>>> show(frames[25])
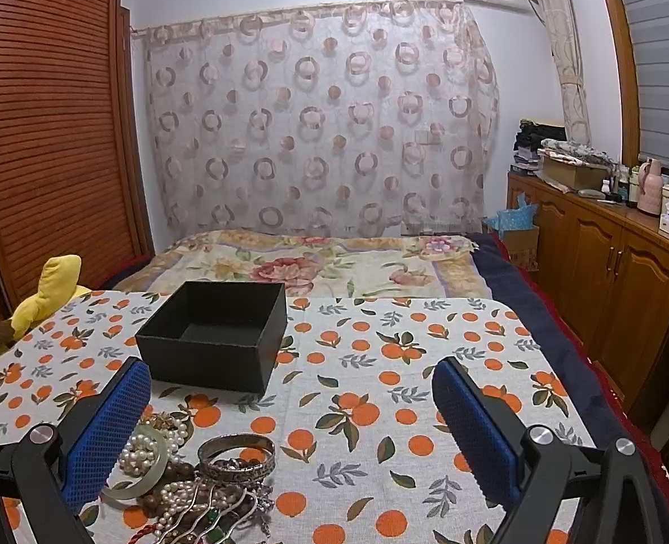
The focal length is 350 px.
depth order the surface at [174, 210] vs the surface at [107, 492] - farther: The surface at [174, 210]
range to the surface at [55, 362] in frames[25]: 0.32 meters
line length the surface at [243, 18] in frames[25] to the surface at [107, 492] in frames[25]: 2.41 meters
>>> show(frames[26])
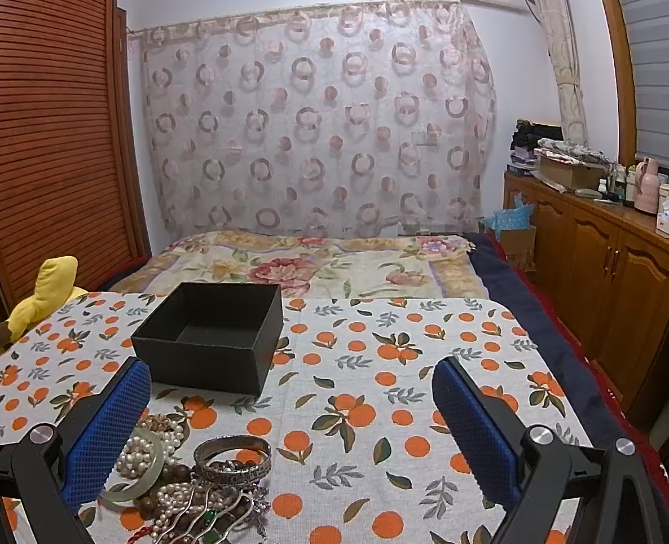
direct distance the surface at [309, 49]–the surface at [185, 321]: 2.03 meters
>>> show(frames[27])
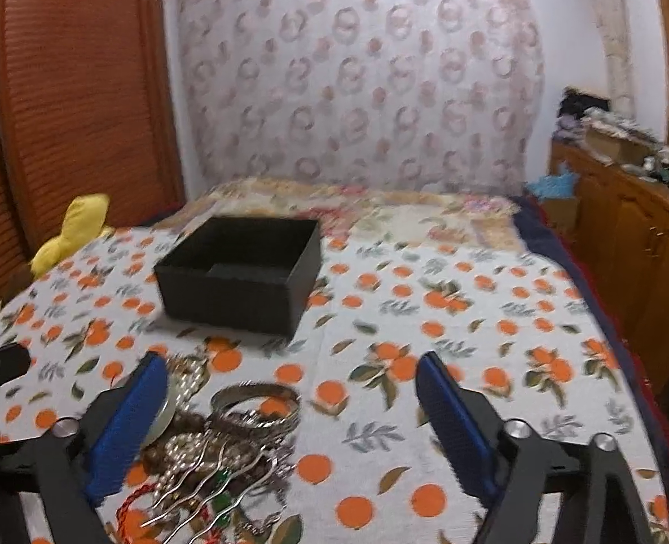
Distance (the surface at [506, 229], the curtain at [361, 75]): 1.32 meters
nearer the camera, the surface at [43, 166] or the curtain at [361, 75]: The surface at [43, 166]
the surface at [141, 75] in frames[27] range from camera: 1.04 meters
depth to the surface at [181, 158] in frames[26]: 2.09 meters
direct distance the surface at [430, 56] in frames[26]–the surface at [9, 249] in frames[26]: 2.31 meters
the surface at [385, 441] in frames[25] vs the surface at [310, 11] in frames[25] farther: The surface at [310, 11] in frames[25]
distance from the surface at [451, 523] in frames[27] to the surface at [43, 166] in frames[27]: 1.10 meters
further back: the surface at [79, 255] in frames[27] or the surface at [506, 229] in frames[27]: The surface at [506, 229] in frames[27]
